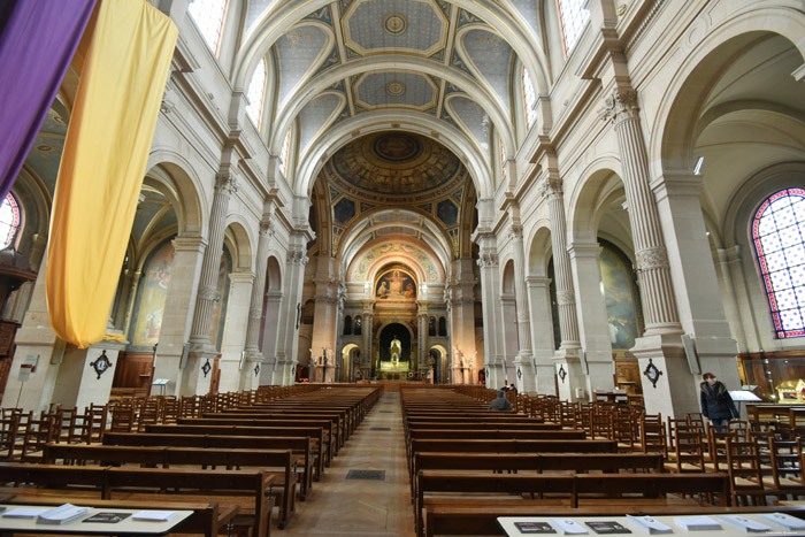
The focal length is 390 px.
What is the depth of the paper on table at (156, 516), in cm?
151.6
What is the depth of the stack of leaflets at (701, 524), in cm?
151.3
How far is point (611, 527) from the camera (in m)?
1.523
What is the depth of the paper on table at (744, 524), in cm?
149.9
